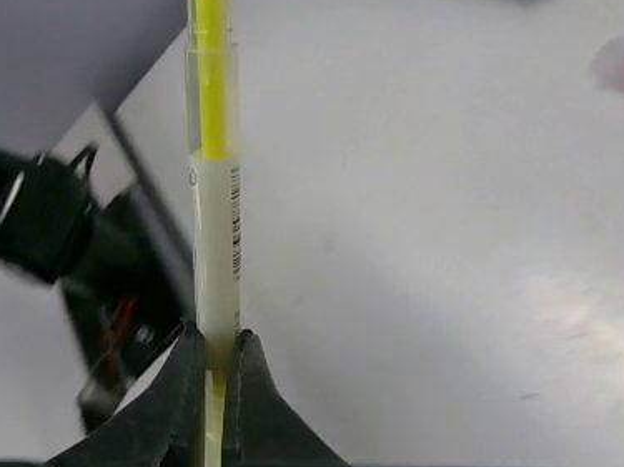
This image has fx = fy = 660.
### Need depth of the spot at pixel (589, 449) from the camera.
~11 in

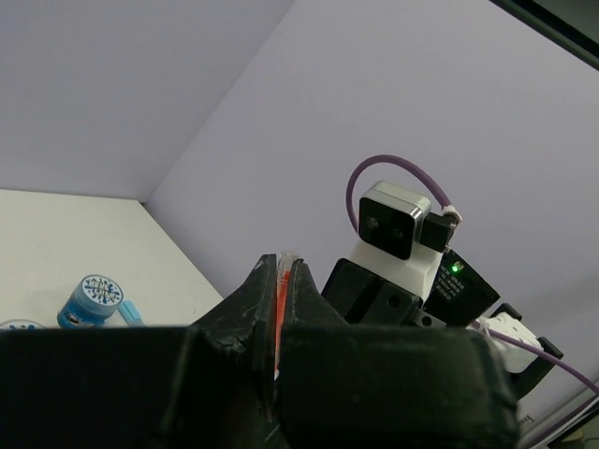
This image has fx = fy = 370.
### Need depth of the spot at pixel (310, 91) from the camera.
~34 in

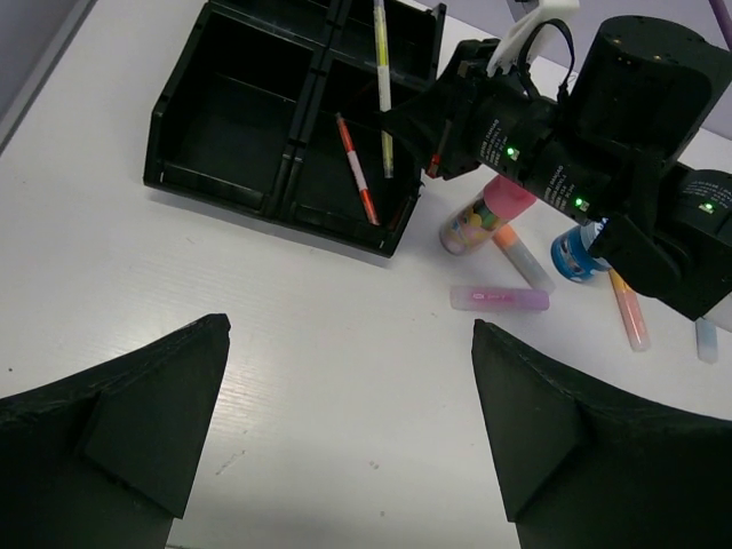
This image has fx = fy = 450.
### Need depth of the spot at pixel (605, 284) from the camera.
~22 in

